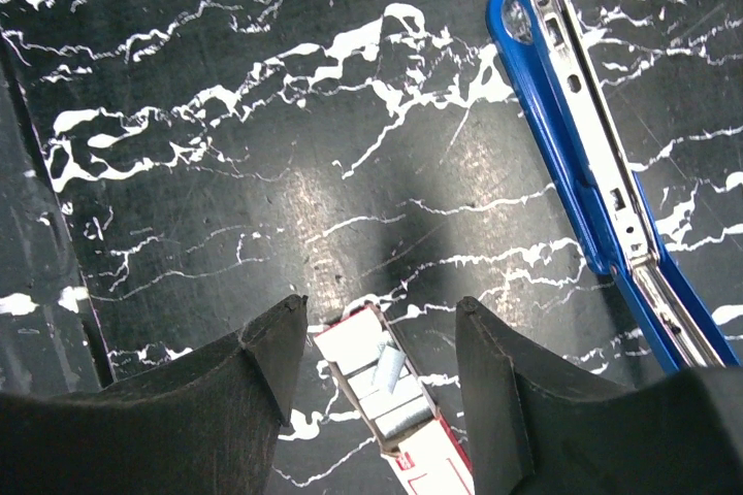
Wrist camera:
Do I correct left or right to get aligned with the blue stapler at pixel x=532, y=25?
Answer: right
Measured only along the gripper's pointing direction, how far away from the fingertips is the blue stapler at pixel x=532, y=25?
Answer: 0.118 m
